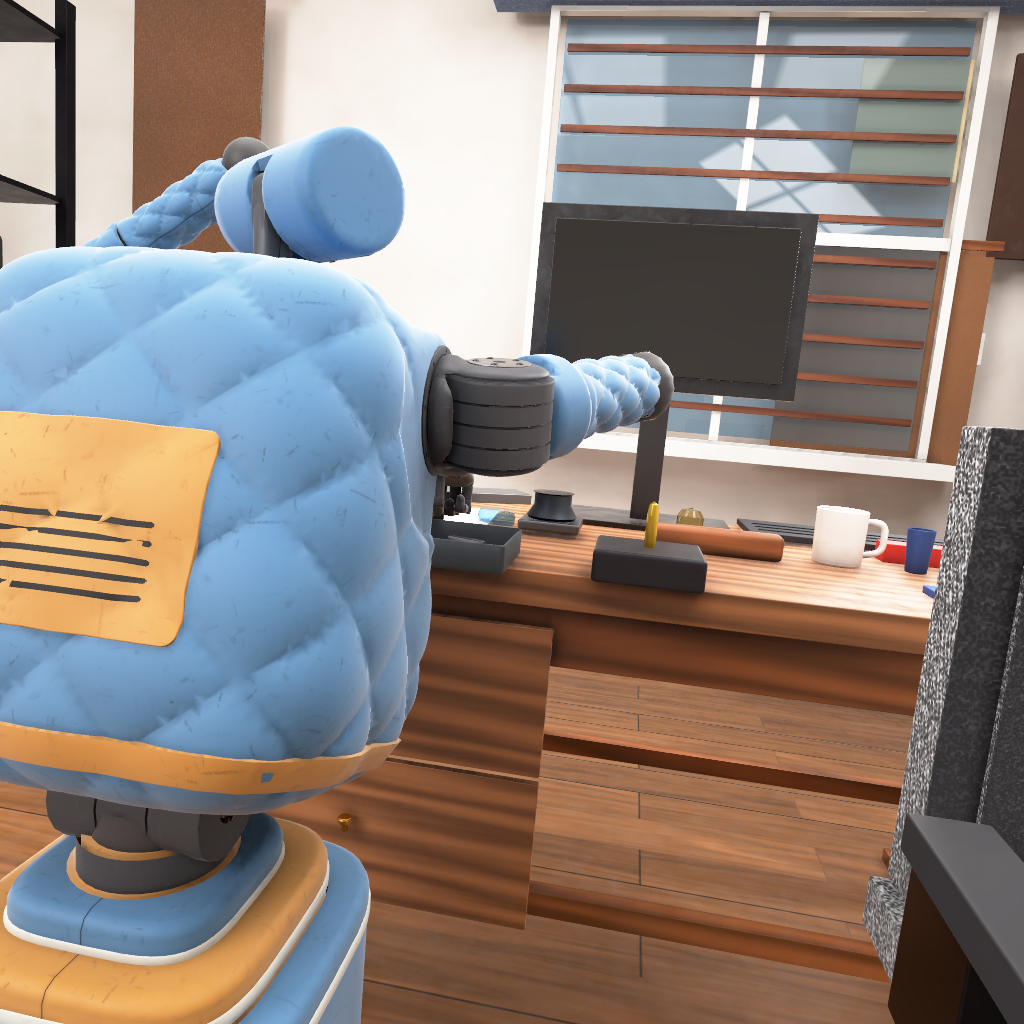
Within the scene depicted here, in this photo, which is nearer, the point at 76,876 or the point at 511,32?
the point at 76,876

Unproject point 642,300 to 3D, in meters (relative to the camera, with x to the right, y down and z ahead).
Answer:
(0.264, -0.428, 1.499)

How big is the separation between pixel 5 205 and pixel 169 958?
3.408 metres

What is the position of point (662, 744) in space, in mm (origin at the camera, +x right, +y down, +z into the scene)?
(452, 698, 2224)

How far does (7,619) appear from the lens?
51.6cm

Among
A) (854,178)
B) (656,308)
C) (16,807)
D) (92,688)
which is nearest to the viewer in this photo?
(92,688)

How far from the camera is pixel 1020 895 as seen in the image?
46.0cm

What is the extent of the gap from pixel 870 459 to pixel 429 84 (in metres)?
2.012

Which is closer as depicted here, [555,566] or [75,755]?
[75,755]

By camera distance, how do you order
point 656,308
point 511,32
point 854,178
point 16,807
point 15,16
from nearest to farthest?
point 656,308 < point 16,807 < point 15,16 < point 854,178 < point 511,32

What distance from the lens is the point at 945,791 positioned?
2.204 ft

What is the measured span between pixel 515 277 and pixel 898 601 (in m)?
2.012

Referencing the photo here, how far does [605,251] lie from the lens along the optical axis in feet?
4.917

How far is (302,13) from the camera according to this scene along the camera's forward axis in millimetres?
2714

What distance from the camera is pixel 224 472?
1.714ft

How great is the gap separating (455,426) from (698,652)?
539 millimetres

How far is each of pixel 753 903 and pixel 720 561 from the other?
2.607 feet

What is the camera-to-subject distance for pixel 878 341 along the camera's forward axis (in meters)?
2.391

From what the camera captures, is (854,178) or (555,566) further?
(854,178)

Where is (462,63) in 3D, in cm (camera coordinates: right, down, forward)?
(-17.7, -160.0, 264.4)

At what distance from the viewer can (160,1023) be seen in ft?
1.759

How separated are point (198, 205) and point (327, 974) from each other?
940mm

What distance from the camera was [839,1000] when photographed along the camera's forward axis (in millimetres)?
1278
